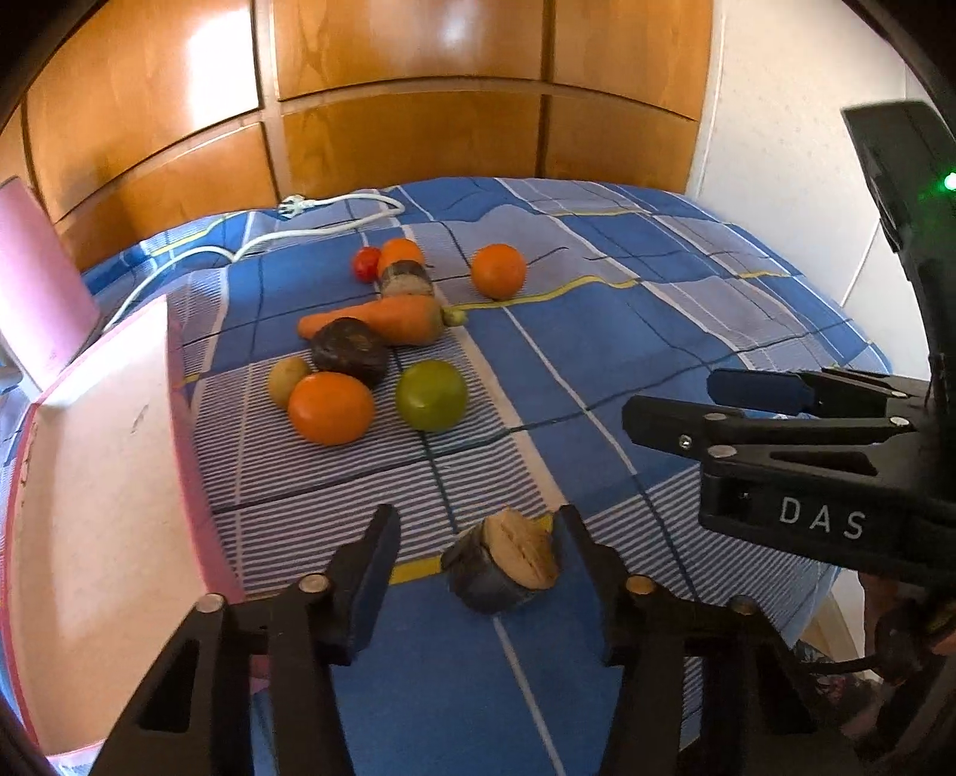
Determine the 3D coordinates of the carrot in the camera frame, defined as x right, y down, z forward, and express them in inches.
(-2.0, -2.1, 7.6)
